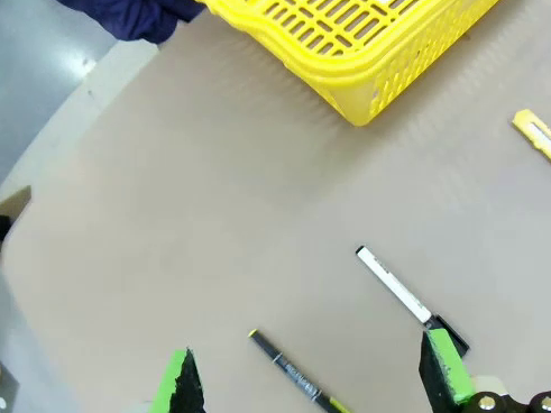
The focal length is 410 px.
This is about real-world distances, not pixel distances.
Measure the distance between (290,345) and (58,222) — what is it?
1.038 feet

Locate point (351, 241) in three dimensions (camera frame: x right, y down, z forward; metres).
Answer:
(0.069, 0.032, 0.364)

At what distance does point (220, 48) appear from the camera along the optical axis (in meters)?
0.426

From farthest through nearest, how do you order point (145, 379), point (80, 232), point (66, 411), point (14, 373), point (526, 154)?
point (14, 373) > point (66, 411) > point (80, 232) > point (145, 379) > point (526, 154)

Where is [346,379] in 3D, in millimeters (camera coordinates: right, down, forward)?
(65, 159, 348)

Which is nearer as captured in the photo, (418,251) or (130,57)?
(418,251)

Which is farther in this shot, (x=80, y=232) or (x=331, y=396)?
(x=80, y=232)

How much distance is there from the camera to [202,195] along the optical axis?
408mm

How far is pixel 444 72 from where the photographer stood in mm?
362

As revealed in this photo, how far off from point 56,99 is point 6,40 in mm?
782

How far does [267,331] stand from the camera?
0.373m

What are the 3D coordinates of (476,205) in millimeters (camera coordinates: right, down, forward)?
(182, -2, 339)

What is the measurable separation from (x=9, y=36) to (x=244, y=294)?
7.943 ft

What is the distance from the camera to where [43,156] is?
1.635 m

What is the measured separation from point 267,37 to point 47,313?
0.435m

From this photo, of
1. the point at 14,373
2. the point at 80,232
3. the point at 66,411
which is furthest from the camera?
the point at 14,373

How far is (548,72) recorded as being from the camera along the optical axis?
33.4 centimetres

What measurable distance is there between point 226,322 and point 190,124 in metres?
0.209

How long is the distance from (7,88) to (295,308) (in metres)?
2.184

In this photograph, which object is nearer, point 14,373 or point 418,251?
point 418,251

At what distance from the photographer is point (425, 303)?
0.340 meters

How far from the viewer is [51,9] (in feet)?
5.987

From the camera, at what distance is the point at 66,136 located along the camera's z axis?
63.58 inches
